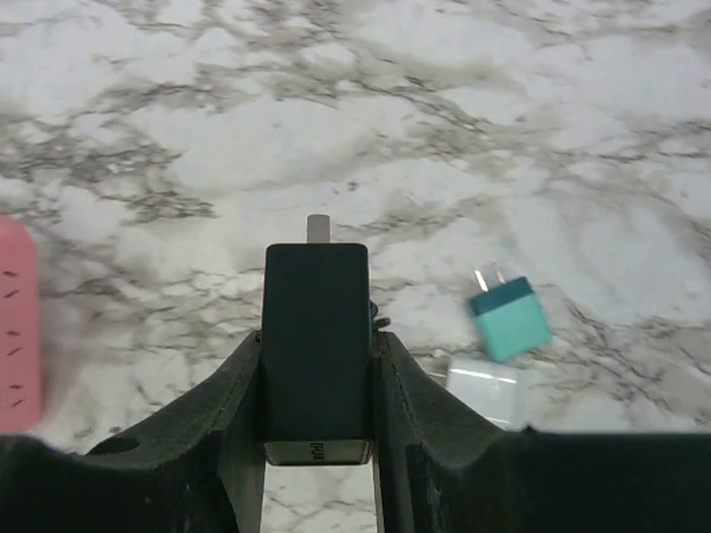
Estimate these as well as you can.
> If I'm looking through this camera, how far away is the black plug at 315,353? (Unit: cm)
roughly 11.9cm
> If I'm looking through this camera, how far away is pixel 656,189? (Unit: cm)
roughly 36.8cm
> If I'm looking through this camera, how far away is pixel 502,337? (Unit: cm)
roughly 33.4cm
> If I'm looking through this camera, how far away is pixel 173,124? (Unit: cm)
roughly 40.2cm
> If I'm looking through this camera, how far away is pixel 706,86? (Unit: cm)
roughly 37.7cm
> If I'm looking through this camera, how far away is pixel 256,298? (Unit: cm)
roughly 37.7cm
